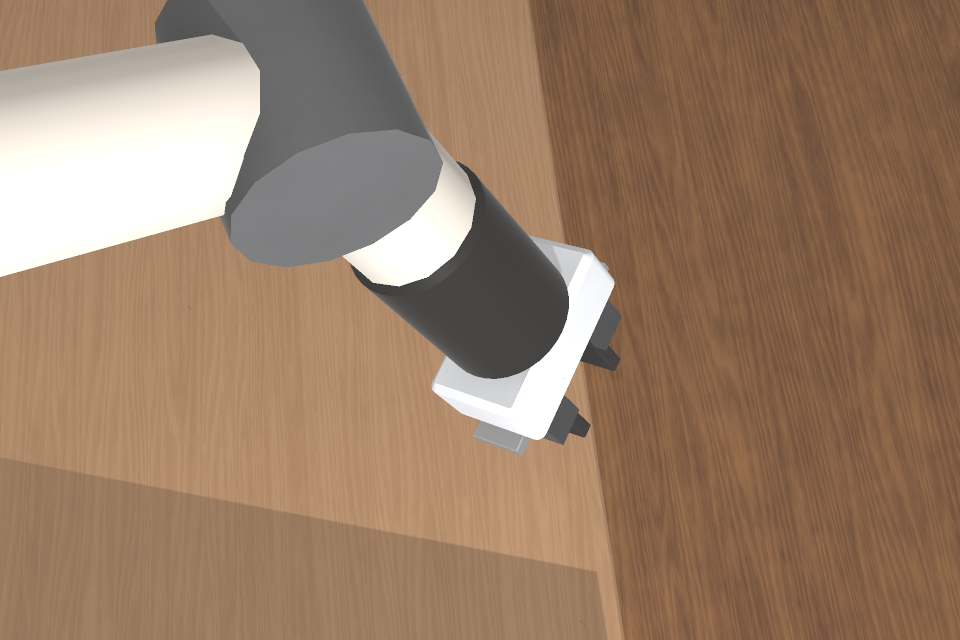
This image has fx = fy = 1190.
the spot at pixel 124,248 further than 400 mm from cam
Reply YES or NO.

YES

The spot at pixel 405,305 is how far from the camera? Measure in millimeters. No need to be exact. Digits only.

412

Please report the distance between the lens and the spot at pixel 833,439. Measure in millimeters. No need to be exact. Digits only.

1483

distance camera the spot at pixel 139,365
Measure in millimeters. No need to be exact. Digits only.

855

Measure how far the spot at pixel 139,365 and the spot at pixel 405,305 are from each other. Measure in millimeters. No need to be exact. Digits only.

496

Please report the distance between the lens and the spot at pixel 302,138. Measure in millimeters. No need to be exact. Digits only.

316

